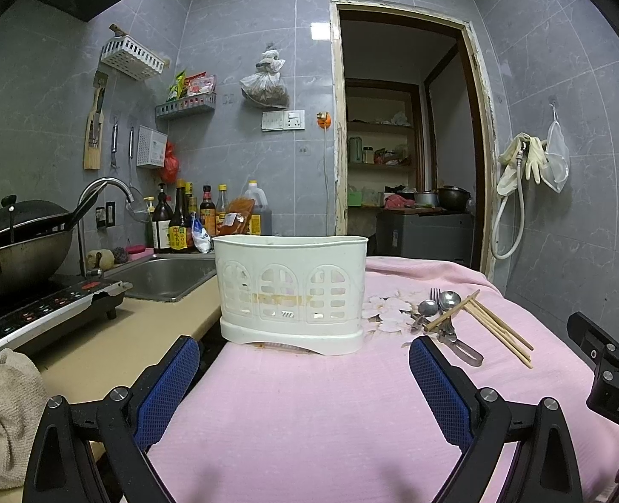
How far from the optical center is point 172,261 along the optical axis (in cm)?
79.5

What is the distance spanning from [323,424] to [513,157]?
1.180 metres

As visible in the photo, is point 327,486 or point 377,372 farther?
point 377,372

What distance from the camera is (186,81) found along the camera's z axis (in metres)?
0.882

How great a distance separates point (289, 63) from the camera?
908mm

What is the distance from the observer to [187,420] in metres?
0.161

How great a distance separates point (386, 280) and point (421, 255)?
0.955 meters

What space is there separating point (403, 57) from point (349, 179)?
1.273 m

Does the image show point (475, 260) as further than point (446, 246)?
No

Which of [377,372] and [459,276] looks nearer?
[377,372]

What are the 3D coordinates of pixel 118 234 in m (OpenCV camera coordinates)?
(-0.666, -0.068, 0.738)

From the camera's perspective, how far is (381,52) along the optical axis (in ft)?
5.468

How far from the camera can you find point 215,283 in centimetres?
53.4

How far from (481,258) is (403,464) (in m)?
1.207

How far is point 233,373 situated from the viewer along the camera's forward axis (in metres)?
0.237

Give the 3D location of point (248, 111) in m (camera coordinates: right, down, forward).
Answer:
(-0.247, -0.586, 0.955)

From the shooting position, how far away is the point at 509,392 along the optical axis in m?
0.170

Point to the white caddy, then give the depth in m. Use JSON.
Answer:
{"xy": [292, 292], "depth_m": 0.277}
